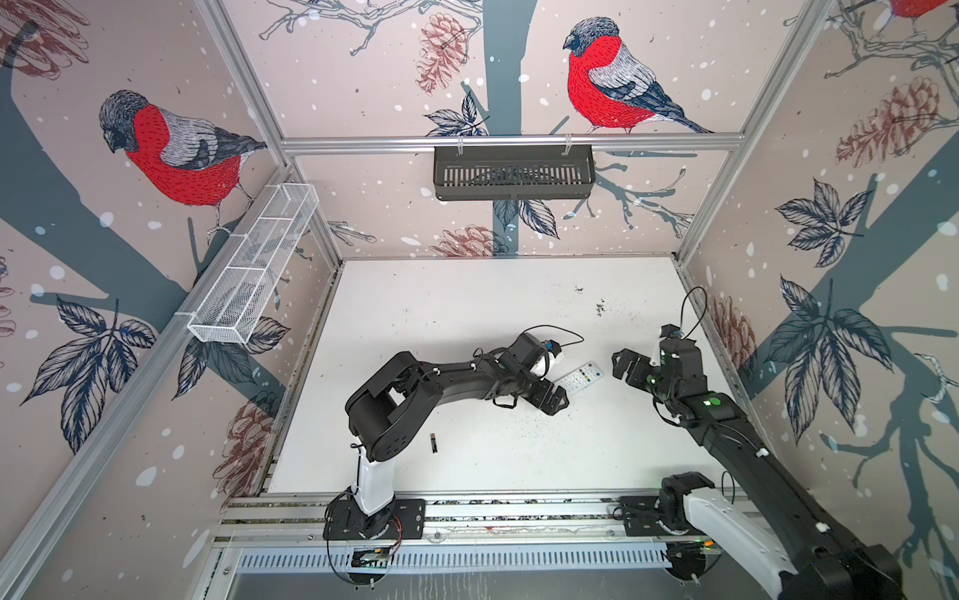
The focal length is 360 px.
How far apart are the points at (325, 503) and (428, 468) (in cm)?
22.5
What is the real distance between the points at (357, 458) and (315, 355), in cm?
56.8
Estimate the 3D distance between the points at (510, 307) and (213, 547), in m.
0.864
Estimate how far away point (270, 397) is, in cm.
93.6
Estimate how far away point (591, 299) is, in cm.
113.3
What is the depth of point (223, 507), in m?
0.763
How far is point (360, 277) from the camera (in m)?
1.221
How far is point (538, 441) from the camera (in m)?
0.857
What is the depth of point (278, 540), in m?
0.742
